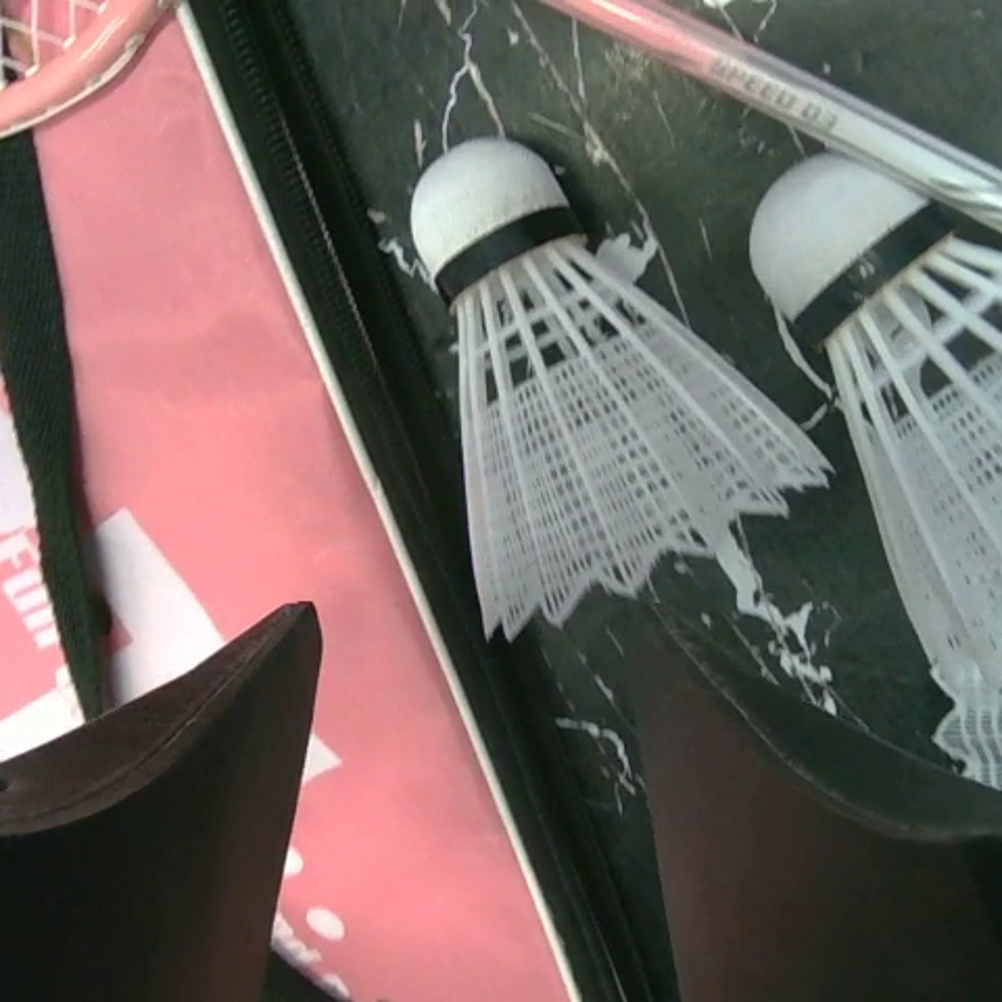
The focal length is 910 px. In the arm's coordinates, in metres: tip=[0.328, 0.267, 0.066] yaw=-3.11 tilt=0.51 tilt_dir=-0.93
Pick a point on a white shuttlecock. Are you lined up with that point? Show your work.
White shuttlecock: at (633, 447)
Spot straight below the gripper: (546, 507)
Gap right in the picture ≈ 0.017 m
Gap up in the picture ≈ 0.015 m
Picture right, in the arm's axes = (cos(yaw), sin(yaw)) = (cos(-3.11), sin(-3.11)) = (-1.000, -0.032)
Picture up, in the arm's axes = (-sin(yaw), cos(yaw)) = (0.032, -1.000)
Move = gap right × picture right + gap up × picture up = 0.017 × (-1.000, -0.032) + 0.015 × (0.032, -1.000) = (-0.017, -0.016) m
New position = tip + move = (0.328, 0.267) + (-0.017, -0.016) = (0.311, 0.251) m
Distance to move = √((-0.017)² + (-0.016)²) = 0.023 m
Lined up (within 0.02 m)? 0.023 ≥ 0.02, so no
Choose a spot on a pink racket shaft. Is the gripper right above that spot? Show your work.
Pink racket shaft: at (694, 46)
Spot straight below the gripper: (546, 507)
Gap right in the picture ≈ 0.024 m
Gap up in the picture ≈ 0.086 m
Picture right, in the arm's axes = (cos(yaw), sin(yaw)) = (cos(-3.11), sin(-3.11)) = (-1.000, -0.032)
Picture up, in the arm's axes = (-sin(yaw), cos(yaw)) = (0.032, -1.000)
Move = gap right × picture right + gap up × picture up = 0.024 × (-1.000, -0.032) + 0.086 × (0.032, -1.000) = (-0.021, -0.087) m
New position = tip + move = (0.328, 0.267) + (-0.021, -0.087) = (0.307, 0.180) m
Distance to move = √((-0.021)² + (-0.087)²) = 0.089 m
Lined up (within 0.02 m)? 0.089 ≥ 0.02, so no
